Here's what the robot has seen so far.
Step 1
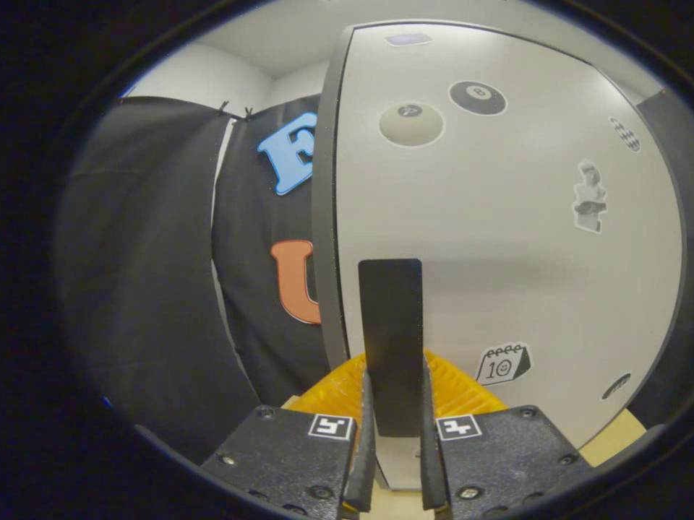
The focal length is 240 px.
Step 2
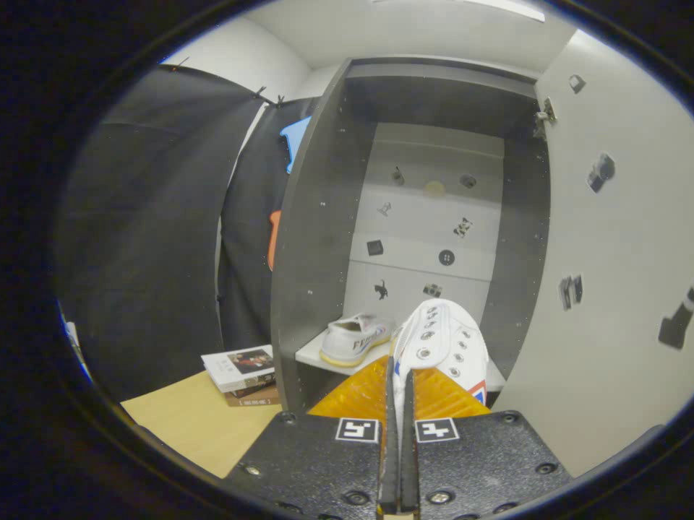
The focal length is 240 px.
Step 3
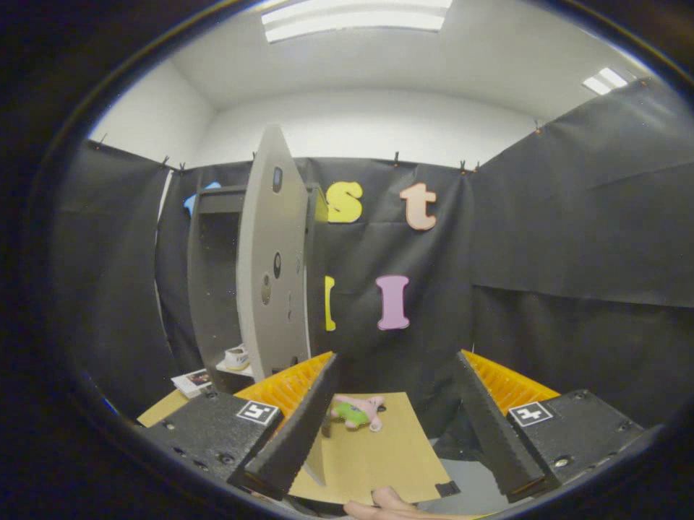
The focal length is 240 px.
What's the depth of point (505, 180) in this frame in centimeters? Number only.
81.3
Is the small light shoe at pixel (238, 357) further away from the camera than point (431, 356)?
no
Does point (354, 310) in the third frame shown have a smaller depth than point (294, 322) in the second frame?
no
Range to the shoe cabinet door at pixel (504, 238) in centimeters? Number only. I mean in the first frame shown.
12.4
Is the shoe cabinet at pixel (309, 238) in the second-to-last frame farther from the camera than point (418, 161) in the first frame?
yes
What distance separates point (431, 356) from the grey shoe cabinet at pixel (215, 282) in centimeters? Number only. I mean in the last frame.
111.6
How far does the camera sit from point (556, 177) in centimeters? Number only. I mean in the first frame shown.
10.8
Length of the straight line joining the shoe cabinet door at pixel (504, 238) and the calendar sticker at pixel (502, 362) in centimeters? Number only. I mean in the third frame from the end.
10.1
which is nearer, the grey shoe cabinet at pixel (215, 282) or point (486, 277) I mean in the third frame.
grey shoe cabinet at pixel (215, 282)
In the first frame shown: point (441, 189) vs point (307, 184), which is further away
point (307, 184)
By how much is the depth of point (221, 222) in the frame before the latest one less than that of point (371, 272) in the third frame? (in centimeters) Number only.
18.1
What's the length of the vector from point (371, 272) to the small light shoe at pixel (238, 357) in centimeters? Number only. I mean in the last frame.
75.1
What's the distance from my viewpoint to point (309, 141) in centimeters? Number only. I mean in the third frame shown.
129.8
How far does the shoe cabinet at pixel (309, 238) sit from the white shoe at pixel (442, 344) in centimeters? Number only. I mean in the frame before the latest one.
29.3
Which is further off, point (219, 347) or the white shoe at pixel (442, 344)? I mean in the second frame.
point (219, 347)
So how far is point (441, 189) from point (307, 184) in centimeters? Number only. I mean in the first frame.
78.3
